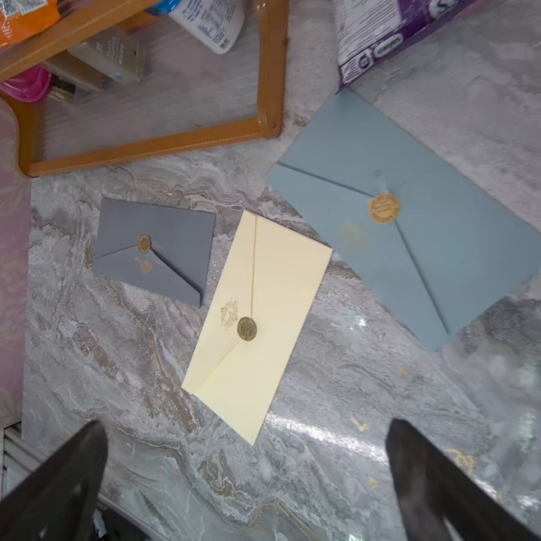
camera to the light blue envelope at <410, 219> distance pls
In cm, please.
26 centimetres

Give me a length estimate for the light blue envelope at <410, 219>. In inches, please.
9 inches

